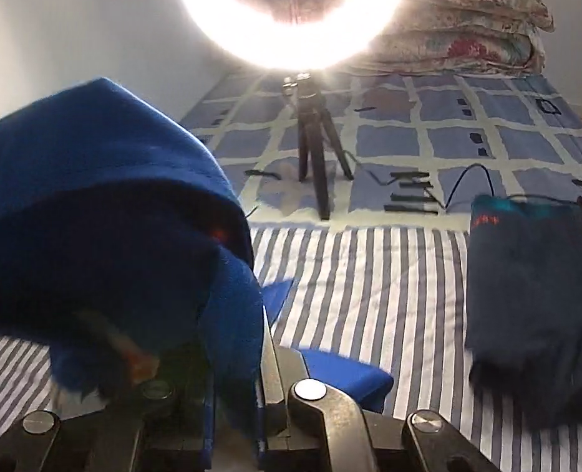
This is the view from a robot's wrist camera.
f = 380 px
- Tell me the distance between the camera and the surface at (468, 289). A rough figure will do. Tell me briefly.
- The depth is 34cm.
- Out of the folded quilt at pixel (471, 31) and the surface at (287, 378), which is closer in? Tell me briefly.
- The surface at (287, 378) is the nearer one.
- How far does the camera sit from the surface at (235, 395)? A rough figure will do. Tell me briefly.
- Depth: 9cm.
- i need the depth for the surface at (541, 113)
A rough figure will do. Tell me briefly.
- 68cm.
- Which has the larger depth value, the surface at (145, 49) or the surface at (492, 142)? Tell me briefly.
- It would be the surface at (145, 49).
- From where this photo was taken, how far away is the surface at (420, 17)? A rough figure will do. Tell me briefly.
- The depth is 80cm.
